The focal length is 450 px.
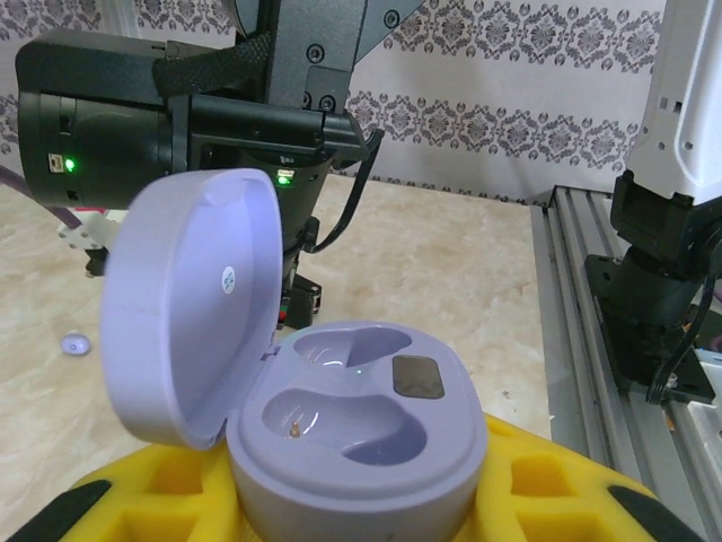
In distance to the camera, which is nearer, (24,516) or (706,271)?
(24,516)

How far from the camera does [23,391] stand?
32.2 cm

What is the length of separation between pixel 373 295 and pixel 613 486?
1.221 feet

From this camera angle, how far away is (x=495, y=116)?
65.1 centimetres

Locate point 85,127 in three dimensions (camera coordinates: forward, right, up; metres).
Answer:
(0.168, -0.103, 0.056)

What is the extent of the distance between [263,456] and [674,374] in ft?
1.310

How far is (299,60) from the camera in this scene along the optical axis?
167 millimetres

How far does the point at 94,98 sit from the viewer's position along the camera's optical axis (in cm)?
16.9

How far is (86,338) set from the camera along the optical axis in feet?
1.164

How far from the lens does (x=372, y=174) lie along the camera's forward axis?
2.475ft

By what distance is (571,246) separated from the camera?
20.98 inches

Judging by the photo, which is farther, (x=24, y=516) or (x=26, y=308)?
(x=26, y=308)

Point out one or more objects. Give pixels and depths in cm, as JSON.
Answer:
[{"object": "lilac charging case", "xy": [361, 429], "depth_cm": 7.5}, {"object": "lid", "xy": [192, 305], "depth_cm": 6.8}]

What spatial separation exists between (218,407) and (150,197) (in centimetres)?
3.5

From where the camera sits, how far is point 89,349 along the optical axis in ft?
1.180

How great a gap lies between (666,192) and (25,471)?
475mm

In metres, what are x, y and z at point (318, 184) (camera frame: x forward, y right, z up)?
(0.211, -0.017, 0.043)
